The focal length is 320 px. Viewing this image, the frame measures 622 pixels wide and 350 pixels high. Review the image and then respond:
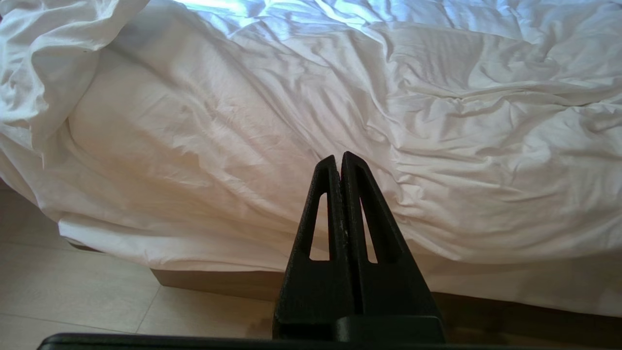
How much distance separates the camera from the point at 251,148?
0.401 m

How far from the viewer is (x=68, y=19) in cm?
42.0

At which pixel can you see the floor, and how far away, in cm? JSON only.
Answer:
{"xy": [73, 291], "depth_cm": 86.4}

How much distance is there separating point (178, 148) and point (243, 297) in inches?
21.51

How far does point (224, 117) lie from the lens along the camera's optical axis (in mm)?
413

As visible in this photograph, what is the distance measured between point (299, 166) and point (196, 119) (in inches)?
6.15

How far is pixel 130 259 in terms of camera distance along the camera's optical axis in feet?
1.965

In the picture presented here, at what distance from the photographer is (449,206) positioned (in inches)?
14.58

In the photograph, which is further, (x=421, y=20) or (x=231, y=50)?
(x=421, y=20)

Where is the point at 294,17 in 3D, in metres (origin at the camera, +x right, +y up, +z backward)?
(-0.035, 0.362, -0.703)

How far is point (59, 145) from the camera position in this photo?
451mm

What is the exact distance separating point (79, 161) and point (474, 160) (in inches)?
21.07

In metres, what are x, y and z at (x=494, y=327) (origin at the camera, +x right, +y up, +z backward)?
(0.444, -0.351, -0.762)

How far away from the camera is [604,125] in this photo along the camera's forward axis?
42.2 centimetres

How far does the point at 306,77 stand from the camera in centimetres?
46.9

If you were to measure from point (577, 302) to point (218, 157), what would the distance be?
59.0 centimetres

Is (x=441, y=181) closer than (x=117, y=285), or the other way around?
(x=441, y=181)

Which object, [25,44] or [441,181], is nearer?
[441,181]
